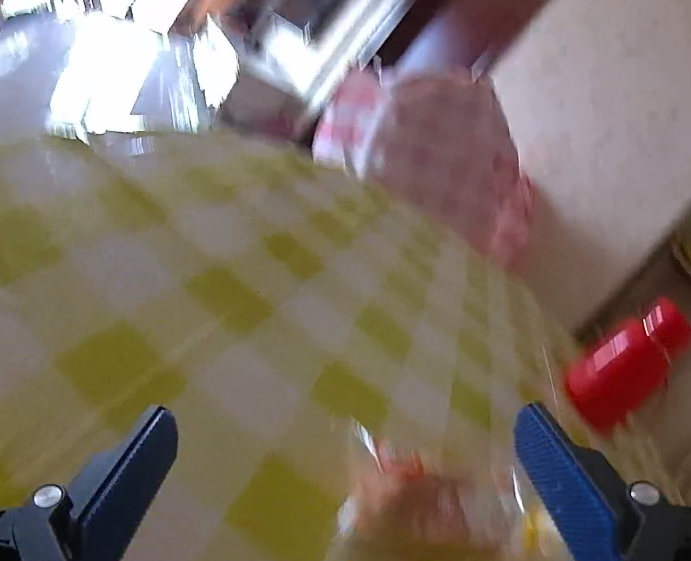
Need depth of the flask seen at (625,361) from the camera.
(A) 0.296 metres (B) 0.166 metres (C) 0.944 metres (D) 0.529 metres
Answer: (D)
How far does the camera sit from pixel (395,317)?
(A) 0.421 metres (B) 0.199 metres
Answer: (A)
Next, the distance between pixel (65,516) and the flask seen at (625,361).
(A) 0.388 metres (B) 0.220 metres (C) 0.687 metres
Answer: (C)
Distance of pixel (65,516) from the lens?
(A) 0.090 metres (B) 0.056 metres (C) 0.142 metres
Answer: (B)
Depth of pixel (530,171) from the viewer?
(A) 0.673 metres (B) 1.336 metres
Answer: (B)
Pixel (661,377) or pixel (440,95), which one's closer?
(A) pixel (440,95) (B) pixel (661,377)
Answer: (B)
What is the distance between the camera and pixel (667,427)?
(A) 0.544 metres (B) 1.039 metres
Answer: (B)
What's the depth to pixel (617,15)?
(A) 0.318 metres (B) 0.587 metres (C) 1.081 metres (D) 0.173 metres
Answer: (C)
